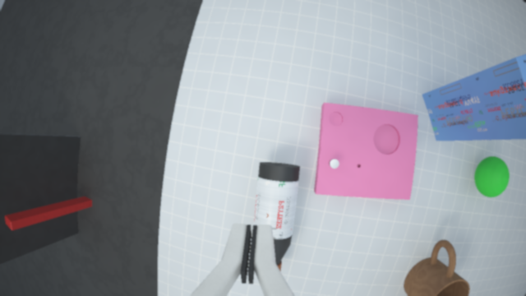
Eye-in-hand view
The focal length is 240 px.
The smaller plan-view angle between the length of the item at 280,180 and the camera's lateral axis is 85 degrees.
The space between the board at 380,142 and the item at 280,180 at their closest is 2.0 cm.
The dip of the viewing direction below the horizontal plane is 84 degrees.
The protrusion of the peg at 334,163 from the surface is 1.1 cm.
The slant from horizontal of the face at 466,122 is 90 degrees.
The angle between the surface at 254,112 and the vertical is 90 degrees.
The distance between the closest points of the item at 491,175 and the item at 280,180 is 24.8 cm.
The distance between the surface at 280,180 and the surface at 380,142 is 12.3 cm.
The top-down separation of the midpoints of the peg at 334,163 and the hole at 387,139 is 7.0 cm.
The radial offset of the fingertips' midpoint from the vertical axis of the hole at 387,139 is 14.4 cm.
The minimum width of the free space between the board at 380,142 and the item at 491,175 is 11.0 cm.
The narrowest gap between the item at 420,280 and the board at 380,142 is 7.5 cm.
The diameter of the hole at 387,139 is 3.5 cm.
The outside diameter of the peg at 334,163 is 0.9 cm.
